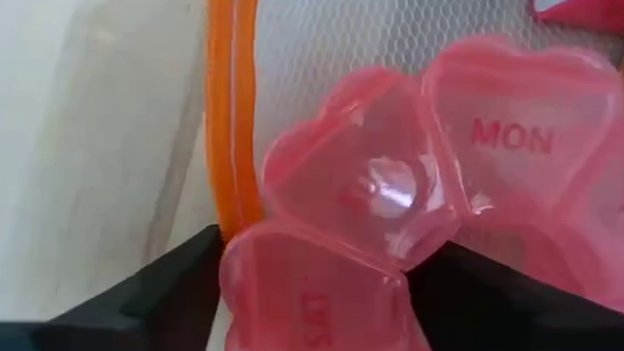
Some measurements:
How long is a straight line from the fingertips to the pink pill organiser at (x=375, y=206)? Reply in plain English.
Distance is 1.2 inches.

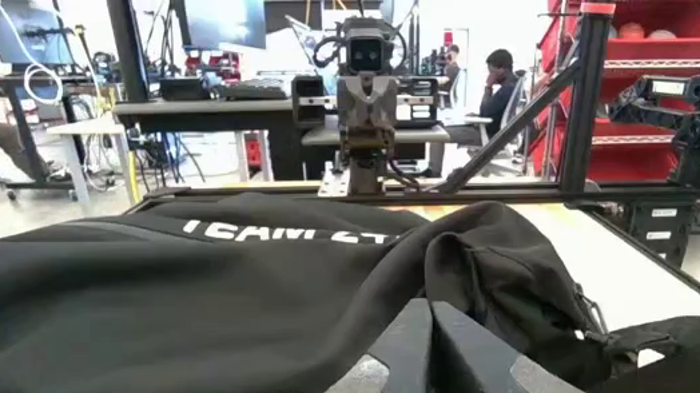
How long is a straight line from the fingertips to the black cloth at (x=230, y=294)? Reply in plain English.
Distance is 9.0 inches.

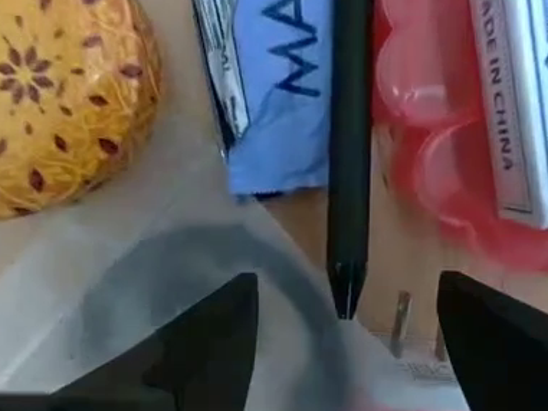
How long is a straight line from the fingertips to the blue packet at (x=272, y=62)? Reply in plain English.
Distance is 2.3 inches.

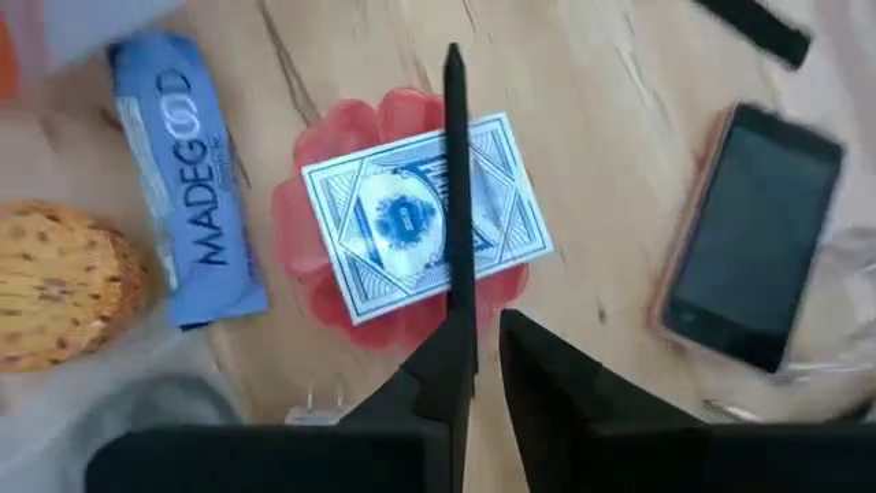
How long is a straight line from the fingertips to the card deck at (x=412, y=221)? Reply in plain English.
Distance is 3.2 inches.

